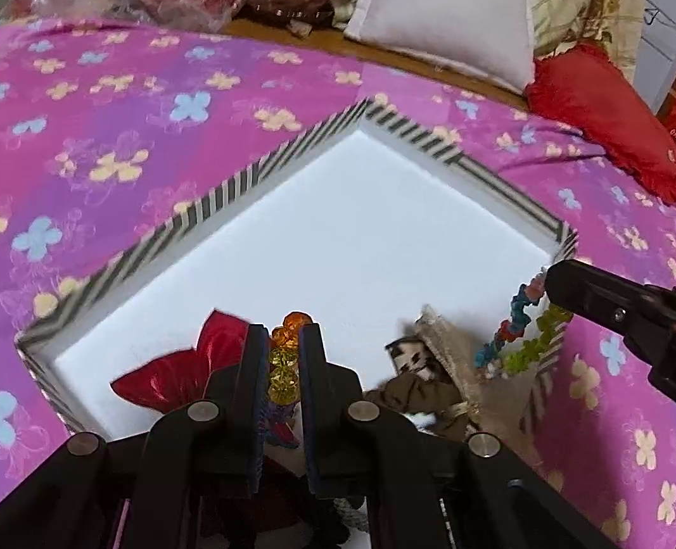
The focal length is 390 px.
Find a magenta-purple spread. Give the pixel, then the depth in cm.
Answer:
(44, 164), 24.5 cm

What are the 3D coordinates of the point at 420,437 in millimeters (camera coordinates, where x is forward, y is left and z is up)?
(76, -18, -34)

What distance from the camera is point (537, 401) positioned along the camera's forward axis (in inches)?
7.55

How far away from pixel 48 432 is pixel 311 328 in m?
0.154

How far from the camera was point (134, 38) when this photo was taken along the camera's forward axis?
0.411 m

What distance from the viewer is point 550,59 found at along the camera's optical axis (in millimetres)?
662

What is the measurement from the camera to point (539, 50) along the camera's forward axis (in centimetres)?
71.4

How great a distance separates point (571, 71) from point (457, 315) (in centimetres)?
68.1

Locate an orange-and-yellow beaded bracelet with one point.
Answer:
(285,361)

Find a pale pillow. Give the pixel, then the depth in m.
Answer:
(444,20), 0.599 m

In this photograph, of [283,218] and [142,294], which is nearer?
[142,294]

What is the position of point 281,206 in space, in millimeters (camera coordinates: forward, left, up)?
(268, 39, 48)

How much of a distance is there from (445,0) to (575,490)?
0.775m

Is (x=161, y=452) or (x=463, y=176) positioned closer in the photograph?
(x=161, y=452)

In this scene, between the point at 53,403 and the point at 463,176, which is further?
the point at 463,176

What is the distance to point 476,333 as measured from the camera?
0.815ft

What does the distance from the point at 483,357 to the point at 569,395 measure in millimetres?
102

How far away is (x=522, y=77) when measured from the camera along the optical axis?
25.31 inches

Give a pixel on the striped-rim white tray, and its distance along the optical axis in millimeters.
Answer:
(184,216), 203 millimeters

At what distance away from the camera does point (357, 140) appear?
33.8 cm

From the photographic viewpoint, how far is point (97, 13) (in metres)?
0.426

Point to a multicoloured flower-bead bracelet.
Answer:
(519,329)

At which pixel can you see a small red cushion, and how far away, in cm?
(609, 121), 53.5 cm
